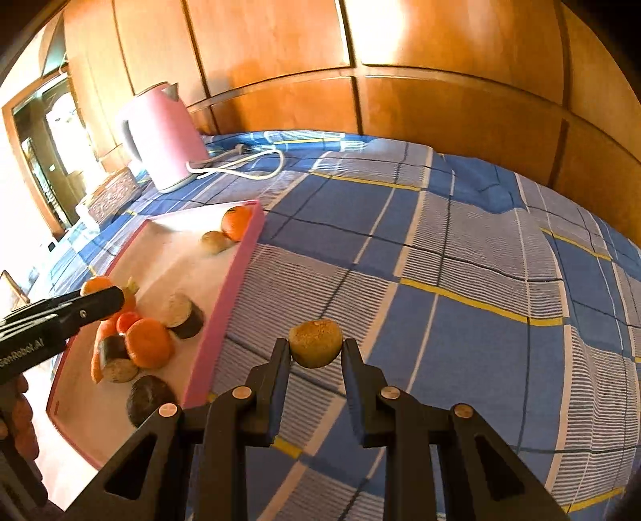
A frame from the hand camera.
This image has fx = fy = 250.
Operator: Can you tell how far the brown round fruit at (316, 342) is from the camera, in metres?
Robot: 0.109 metres.
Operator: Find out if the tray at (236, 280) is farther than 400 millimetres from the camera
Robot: No.
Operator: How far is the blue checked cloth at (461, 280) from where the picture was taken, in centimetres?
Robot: 19.0 centimetres.
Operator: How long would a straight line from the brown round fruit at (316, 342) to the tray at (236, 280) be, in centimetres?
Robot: 11.8 centimetres.
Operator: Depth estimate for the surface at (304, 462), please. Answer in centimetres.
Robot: 11.5 centimetres.
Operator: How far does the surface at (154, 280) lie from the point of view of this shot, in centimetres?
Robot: 24.0 centimetres.
